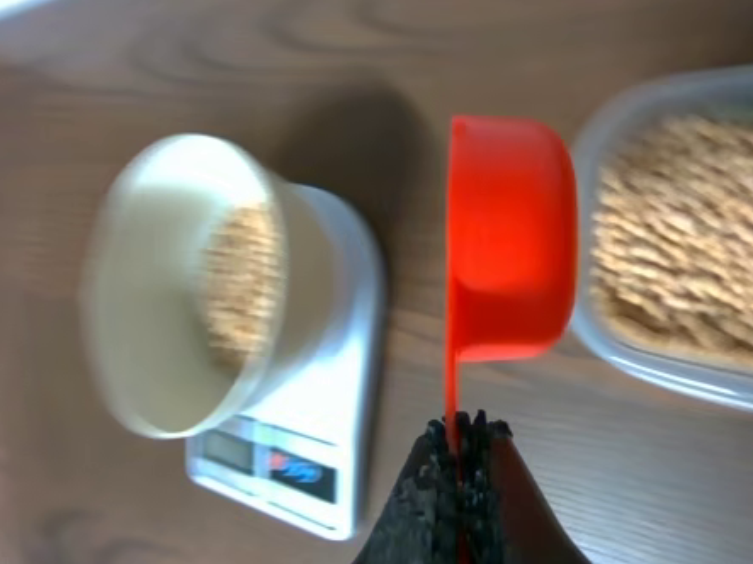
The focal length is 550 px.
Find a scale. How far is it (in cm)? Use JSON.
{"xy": [279, 459], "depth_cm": 36.6}
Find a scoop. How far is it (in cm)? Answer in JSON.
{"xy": [510, 233], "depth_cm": 10.7}
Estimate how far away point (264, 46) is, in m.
0.443
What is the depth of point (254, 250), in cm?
35.9
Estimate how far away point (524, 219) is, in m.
0.108
